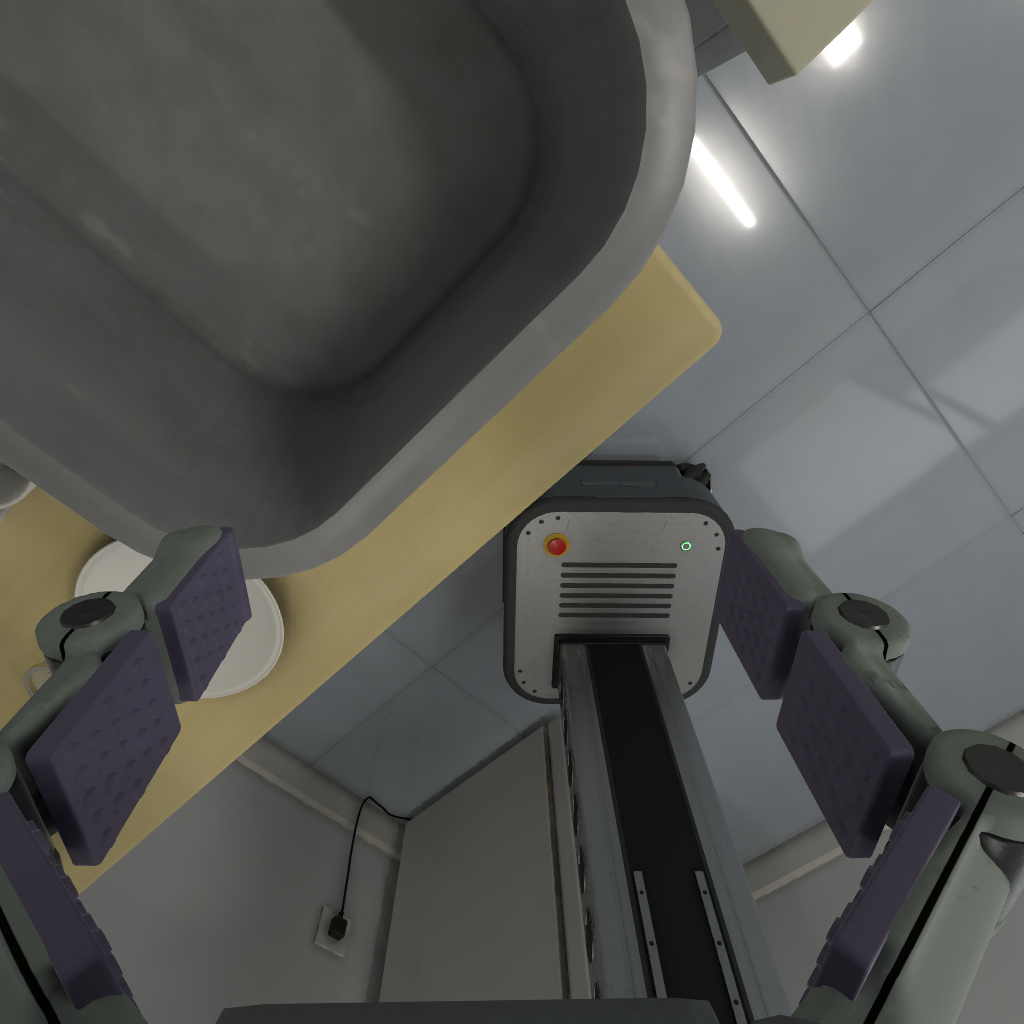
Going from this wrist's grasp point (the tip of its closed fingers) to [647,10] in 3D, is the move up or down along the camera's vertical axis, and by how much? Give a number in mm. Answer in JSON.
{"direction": "up", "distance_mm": 179}

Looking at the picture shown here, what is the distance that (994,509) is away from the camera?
1416mm

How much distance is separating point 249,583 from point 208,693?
11.2 centimetres

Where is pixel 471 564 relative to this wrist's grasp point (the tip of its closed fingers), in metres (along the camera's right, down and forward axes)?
(-0.085, 0.104, 1.323)

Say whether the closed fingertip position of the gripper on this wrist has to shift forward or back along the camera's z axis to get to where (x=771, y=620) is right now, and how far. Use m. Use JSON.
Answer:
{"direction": "back", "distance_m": 0.022}

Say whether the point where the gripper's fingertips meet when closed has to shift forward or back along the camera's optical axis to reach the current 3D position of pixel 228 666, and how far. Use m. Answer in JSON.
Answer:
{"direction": "forward", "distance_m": 0.371}

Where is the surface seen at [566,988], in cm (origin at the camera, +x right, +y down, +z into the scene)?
(9.3, 81.2, 110.9)

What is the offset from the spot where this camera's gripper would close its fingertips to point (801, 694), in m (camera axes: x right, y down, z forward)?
(0.053, 0.016, -0.032)

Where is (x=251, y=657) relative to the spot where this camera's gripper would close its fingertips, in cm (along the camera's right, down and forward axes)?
(-19.6, 9.9, 36.5)

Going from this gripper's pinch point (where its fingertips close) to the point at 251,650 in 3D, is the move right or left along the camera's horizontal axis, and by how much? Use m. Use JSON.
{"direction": "left", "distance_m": 0.195}

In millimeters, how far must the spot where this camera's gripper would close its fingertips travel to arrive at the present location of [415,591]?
366

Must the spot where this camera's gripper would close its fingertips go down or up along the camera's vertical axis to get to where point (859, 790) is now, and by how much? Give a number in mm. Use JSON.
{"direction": "down", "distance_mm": 25}

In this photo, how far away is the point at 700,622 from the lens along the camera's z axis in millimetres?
1236

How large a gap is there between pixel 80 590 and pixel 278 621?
140 millimetres

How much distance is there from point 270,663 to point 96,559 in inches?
5.57

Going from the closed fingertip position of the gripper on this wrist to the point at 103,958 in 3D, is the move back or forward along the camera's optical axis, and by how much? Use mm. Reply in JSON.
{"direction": "back", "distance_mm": 78}

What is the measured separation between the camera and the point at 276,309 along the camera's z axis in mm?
397

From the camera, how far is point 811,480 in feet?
4.52

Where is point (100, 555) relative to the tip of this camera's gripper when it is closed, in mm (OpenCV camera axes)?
(-282, 17, 316)

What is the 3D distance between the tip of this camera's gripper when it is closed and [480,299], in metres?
0.23
